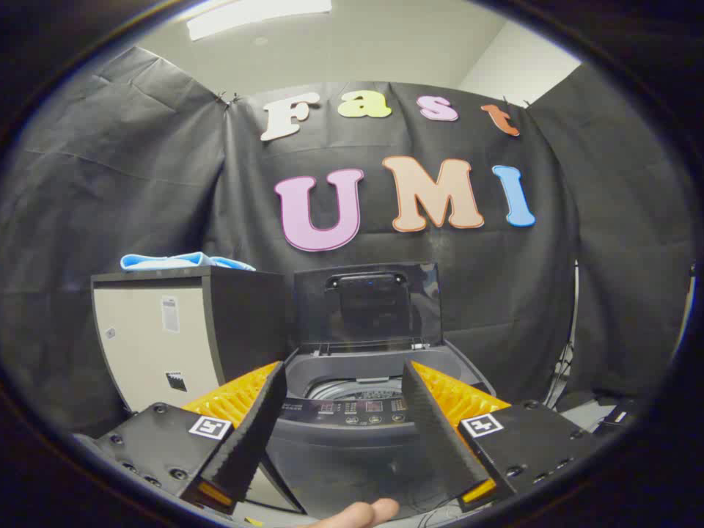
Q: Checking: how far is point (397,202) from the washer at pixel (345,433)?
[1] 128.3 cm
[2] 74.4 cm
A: [2]
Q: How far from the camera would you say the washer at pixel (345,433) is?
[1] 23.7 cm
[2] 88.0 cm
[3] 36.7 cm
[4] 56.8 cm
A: [1]
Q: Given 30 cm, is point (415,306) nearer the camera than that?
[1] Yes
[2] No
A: [2]
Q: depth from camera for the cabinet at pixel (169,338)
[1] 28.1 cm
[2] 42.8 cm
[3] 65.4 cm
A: [1]
